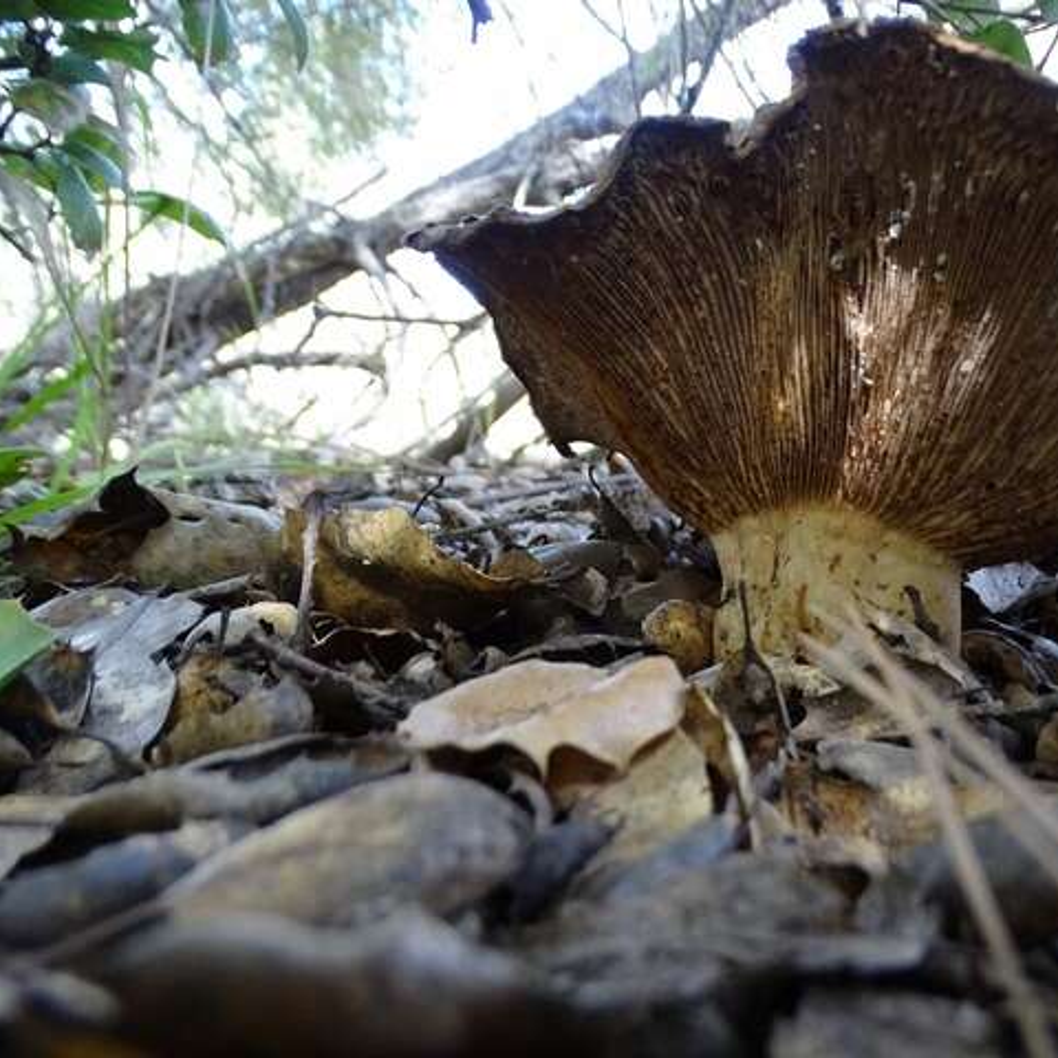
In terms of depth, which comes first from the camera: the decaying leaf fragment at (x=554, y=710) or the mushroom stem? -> the decaying leaf fragment
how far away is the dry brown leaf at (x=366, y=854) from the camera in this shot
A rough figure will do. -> ~16 centimeters
